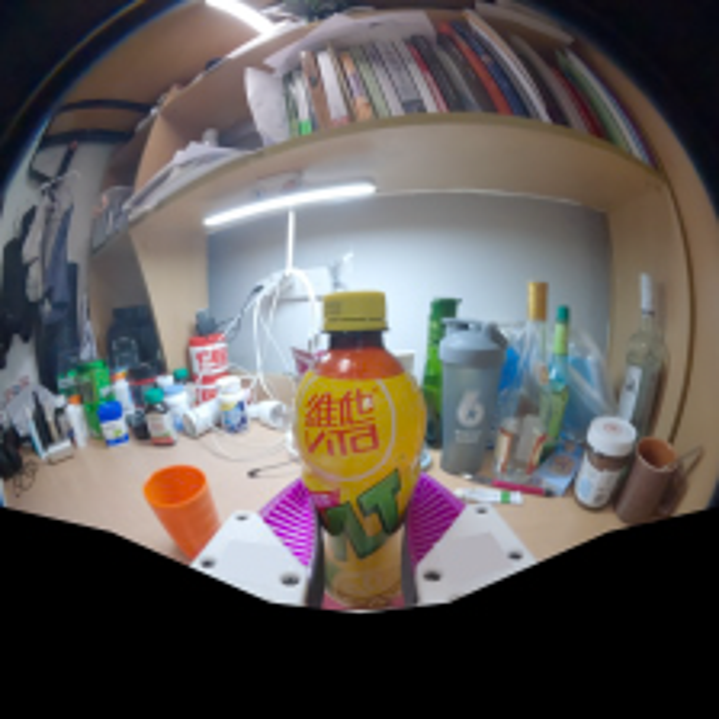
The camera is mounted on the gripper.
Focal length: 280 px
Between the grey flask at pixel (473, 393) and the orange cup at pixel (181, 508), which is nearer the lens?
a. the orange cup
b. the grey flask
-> a
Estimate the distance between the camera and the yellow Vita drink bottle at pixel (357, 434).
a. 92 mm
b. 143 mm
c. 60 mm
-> a
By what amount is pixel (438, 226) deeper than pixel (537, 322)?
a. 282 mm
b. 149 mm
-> a
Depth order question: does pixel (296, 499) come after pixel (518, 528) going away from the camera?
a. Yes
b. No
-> b
